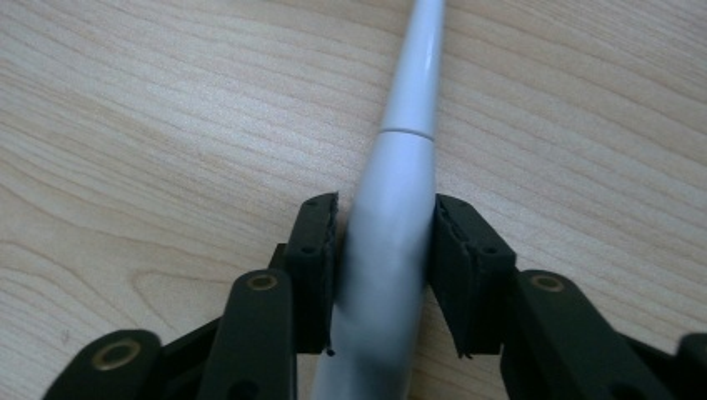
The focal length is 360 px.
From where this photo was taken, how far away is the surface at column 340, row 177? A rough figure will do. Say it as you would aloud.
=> one hundred fourteen millimetres
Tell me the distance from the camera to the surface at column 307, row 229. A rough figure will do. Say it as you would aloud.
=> seventy-eight millimetres
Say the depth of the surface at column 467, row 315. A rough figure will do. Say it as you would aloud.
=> seventy-two millimetres
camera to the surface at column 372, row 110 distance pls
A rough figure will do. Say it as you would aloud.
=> one hundred sixteen millimetres
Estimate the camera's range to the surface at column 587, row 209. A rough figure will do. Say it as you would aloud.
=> one hundred twelve millimetres
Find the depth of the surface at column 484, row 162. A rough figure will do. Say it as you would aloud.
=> one hundred fourteen millimetres
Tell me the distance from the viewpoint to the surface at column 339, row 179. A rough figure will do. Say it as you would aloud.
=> one hundred fourteen millimetres
